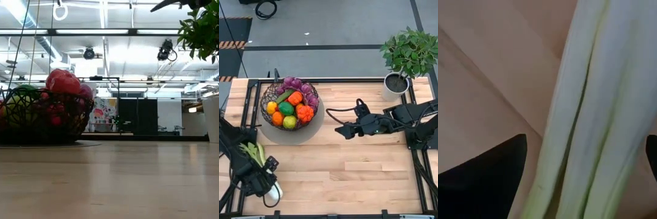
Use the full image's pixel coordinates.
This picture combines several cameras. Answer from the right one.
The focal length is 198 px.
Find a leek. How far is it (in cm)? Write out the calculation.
Location: (611, 109)
Endpoints: (553, 94), (653, 121)
Apparent span = √((653 − 553)² + (121 − 94)²) = 104 px
Real span ≈ 6.0 cm
Depth = focal length × real span / apparent span = 198 × 6.0 / 104 = 11.4 cm
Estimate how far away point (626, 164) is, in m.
0.117
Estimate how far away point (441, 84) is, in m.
0.144
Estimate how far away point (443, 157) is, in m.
0.159
